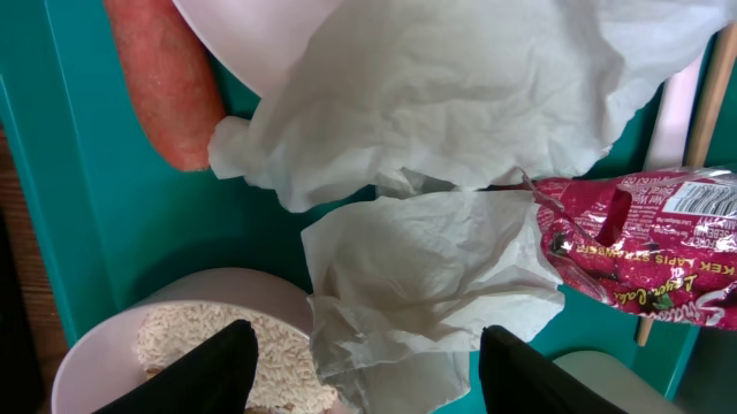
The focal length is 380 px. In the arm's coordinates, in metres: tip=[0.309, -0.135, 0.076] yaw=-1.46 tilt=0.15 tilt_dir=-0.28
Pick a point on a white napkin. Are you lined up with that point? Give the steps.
White napkin: pixel (431, 270)
Spot straight below the gripper: (362, 296)
Gap right in the image ≈ 0.023 m
Gap up in the image ≈ 0.002 m
Image right, in the arm's axes = (cos(yaw), sin(yaw)) = (cos(-1.46), sin(-1.46)) = (0.111, -0.994)
Image up, in the arm's axes = (-sin(yaw), cos(yaw)) = (0.994, 0.111)
Move = gap right * image right + gap up * image up = 0.023 * (0.111, -0.994) + 0.002 * (0.994, 0.111) = (0.005, -0.023) m
Target = tip + move = (0.309, -0.135) + (0.005, -0.023) = (0.314, -0.158) m
Distance to move = sqrt(0.005^2 + (-0.023)^2) = 0.024 m
Lined up (within 0.02 m)? 0.024 >= 0.02, so no
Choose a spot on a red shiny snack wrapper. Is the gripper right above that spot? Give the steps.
Red shiny snack wrapper: pixel (638, 229)
Spot straight below the gripper: (362, 296)
Gap right in the image ≈ 0.108 m
Gap up in the image ≈ 0.010 m
Image right, in the arm's axes = (cos(yaw), sin(yaw)) = (cos(-1.46), sin(-1.46)) = (0.111, -0.994)
Image up, in the arm's axes = (-sin(yaw), cos(yaw)) = (0.994, 0.111)
Move = gap right * image right + gap up * image up = 0.108 * (0.111, -0.994) + 0.010 * (0.994, 0.111) = (0.022, -0.106) m
Target = tip + move = (0.309, -0.135) + (0.022, -0.106) = (0.331, -0.241) m
Distance to move = sqrt(0.022^2 + (-0.106)^2) = 0.108 m
Lined up (within 0.02 m)? 0.108 >= 0.02, so no
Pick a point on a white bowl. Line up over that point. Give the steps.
White bowl: pixel (255, 32)
Spot straight below the gripper: (362, 296)
Gap right in the image ≈ -0.037 m
Gap up in the image ≈ 0.080 m
Image right, in the arm's axes = (cos(yaw), sin(yaw)) = (cos(-1.46), sin(-1.46)) = (0.111, -0.994)
Image up, in the arm's axes = (-sin(yaw), cos(yaw)) = (0.994, 0.111)
Move = gap right * image right + gap up * image up = -0.037 * (0.111, -0.994) + 0.080 * (0.994, 0.111) = (0.075, 0.046) m
Target = tip + move = (0.309, -0.135) + (0.075, 0.046) = (0.384, -0.089) m
Distance to move = sqrt(0.075^2 + 0.046^2) = 0.088 m
Lined up already (within 0.02 m)? 0.088 >= 0.02, so no
